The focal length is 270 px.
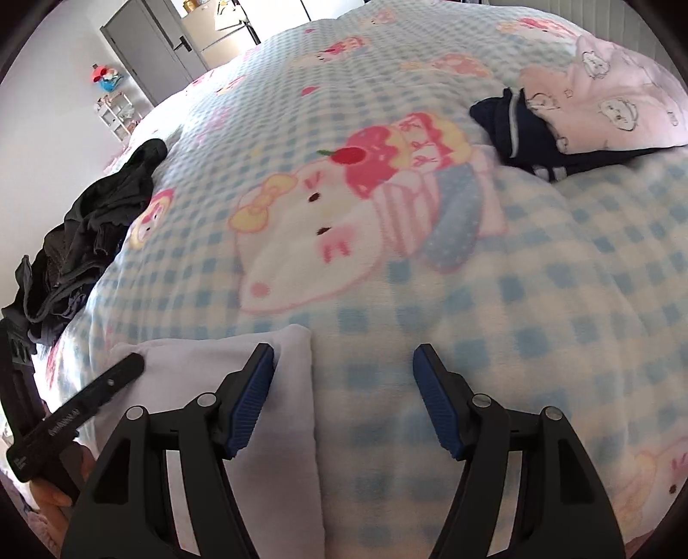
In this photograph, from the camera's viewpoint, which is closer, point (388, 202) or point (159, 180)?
point (388, 202)

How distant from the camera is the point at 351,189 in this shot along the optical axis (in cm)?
19.9

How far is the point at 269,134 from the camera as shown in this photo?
0.304 metres

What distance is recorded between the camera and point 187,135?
1.642 feet

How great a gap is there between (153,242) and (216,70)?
1006 mm

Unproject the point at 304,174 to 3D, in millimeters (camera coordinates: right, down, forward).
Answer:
(-35, -96, 226)

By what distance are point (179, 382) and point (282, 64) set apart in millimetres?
765

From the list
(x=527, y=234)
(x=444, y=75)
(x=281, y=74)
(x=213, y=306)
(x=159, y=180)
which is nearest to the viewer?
(x=527, y=234)

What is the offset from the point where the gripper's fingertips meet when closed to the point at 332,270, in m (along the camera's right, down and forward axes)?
(-0.007, -0.042, 0.025)

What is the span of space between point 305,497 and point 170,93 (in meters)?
3.333

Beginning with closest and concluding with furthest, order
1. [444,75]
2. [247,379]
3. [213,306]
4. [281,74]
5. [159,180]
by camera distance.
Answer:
[247,379], [213,306], [444,75], [159,180], [281,74]

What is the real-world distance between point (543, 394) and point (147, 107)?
3445 millimetres

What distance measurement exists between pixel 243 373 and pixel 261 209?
0.159 m

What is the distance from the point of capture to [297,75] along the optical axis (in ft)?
1.432

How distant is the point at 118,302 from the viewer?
9.08 inches

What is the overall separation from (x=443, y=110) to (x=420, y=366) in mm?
257

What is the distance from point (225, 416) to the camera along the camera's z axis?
0.068 meters

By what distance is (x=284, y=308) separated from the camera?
0.152 m

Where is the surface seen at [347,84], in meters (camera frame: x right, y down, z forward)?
(0.008, -0.307, 0.332)

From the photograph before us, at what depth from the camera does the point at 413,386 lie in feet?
0.349

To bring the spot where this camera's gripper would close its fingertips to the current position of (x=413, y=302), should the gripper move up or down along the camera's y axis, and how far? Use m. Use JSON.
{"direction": "up", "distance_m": 0.025}

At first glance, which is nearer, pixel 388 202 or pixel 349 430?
pixel 349 430

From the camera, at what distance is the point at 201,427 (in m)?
0.060

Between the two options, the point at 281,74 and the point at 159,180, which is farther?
the point at 281,74

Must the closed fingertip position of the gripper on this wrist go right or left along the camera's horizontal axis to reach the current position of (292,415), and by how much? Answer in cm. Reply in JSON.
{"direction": "left", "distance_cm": 2.4}

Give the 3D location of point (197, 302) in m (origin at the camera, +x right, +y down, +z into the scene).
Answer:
(-0.110, 0.017, 0.178)

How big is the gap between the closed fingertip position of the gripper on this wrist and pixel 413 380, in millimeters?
38
